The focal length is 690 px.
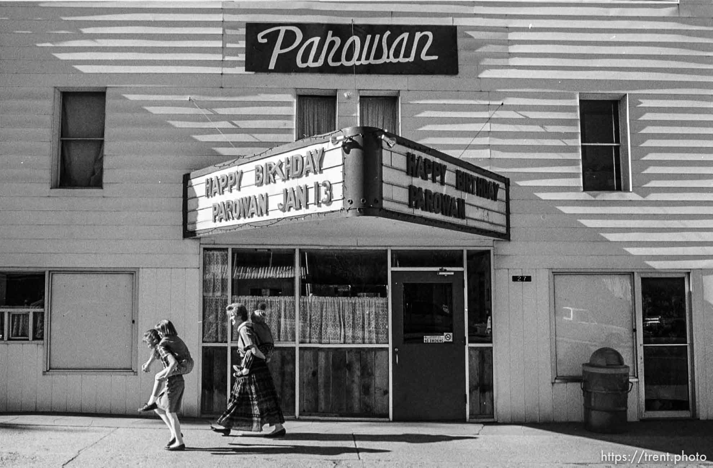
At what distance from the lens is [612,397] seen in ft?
31.3

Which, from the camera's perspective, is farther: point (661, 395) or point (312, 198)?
point (661, 395)

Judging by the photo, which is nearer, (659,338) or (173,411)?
(173,411)

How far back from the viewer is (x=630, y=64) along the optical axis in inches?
429

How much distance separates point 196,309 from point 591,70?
7.12 m

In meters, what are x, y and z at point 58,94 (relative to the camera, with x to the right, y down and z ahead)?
(-4.59, -2.14, 10.63)

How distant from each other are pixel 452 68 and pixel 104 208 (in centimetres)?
571

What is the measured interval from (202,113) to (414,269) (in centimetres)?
402

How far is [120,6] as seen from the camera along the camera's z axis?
10.6 meters

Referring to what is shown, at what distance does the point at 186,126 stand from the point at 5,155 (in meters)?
2.73

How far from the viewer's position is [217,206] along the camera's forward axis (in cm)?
959

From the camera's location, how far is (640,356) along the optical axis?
10.6 meters

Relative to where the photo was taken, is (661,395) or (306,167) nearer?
(306,167)

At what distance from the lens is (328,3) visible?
1076 centimetres

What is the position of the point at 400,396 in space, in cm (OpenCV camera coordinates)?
(66, 242, 1030)

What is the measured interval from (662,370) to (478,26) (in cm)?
606

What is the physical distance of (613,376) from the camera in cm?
958

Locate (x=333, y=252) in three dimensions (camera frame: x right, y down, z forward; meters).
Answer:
(-0.36, 0.28, 10.57)

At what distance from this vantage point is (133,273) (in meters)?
10.4

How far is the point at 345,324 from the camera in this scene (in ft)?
34.3

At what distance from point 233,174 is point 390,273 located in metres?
2.84
